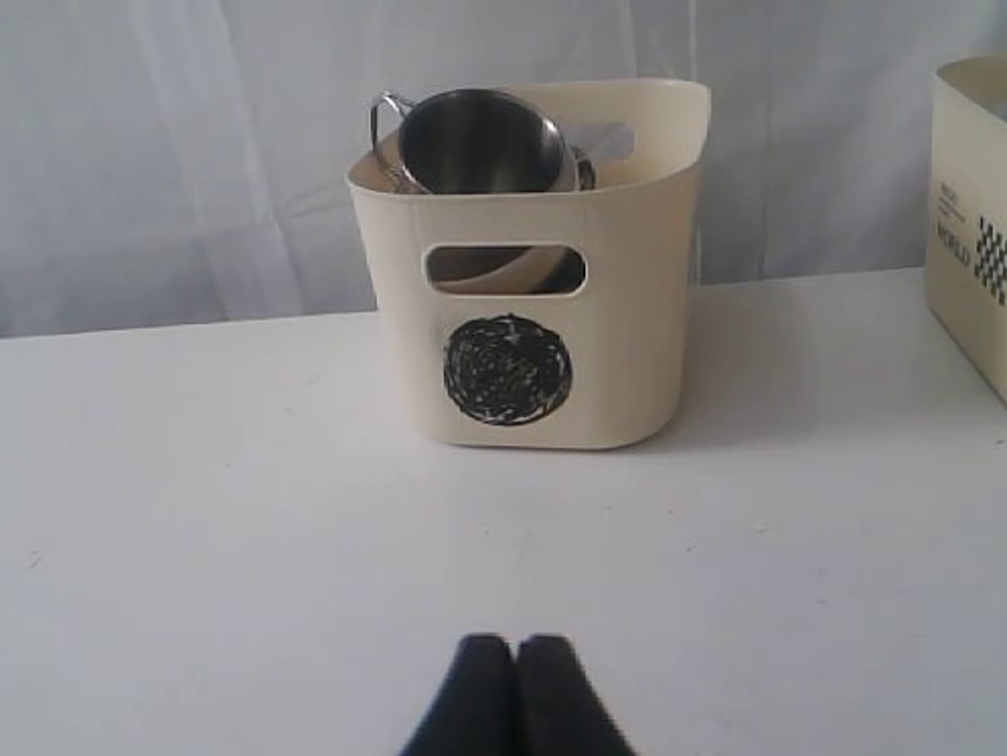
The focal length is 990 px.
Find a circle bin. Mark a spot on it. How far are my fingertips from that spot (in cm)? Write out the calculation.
Where the fingertips would meet: pixel (515, 707), depth: about 12.0 cm
Circle bin: pixel (578, 369), depth: about 49.2 cm
Ahead = object depth - fingertip depth = 49.2 - 12.0 = 37.2 cm
Right of the fingertips: about 3.7 cm
Down from the fingertips: about -6.8 cm
Straight-line distance = sqrt(ahead^2 + right^2 + down^2) = sqrt(37.2^2 + 3.7^2 + (-6.8)^2) = 38.0 cm
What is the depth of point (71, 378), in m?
0.674
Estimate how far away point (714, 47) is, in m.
0.703
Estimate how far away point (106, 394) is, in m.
0.647
